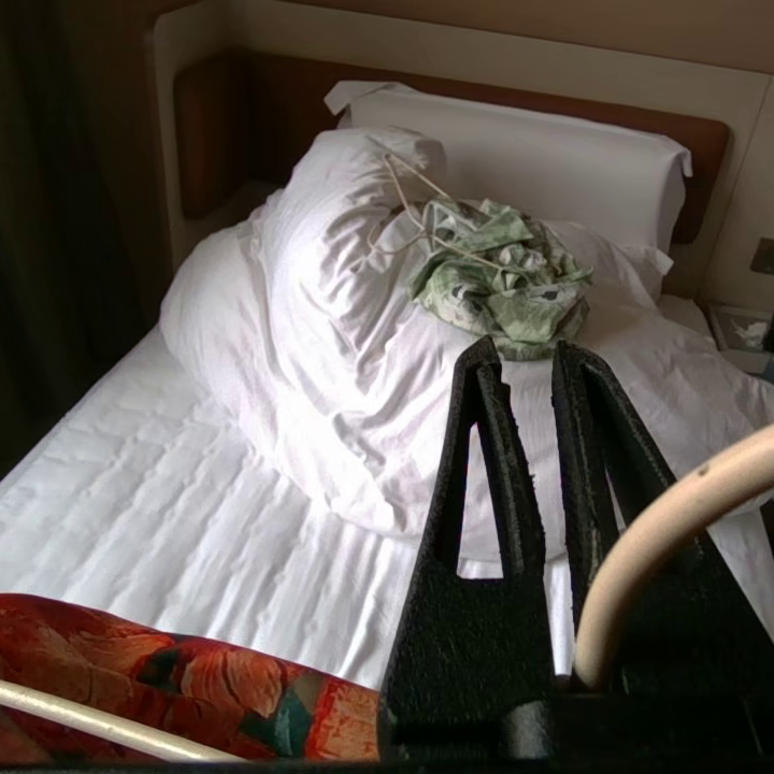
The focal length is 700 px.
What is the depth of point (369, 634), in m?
0.896
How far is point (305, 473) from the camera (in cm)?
105.2
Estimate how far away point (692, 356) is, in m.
1.107
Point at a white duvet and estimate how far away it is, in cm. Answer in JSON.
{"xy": [324, 372], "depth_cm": 102.4}
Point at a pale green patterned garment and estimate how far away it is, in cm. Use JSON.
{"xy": [501, 281], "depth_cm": 97.3}
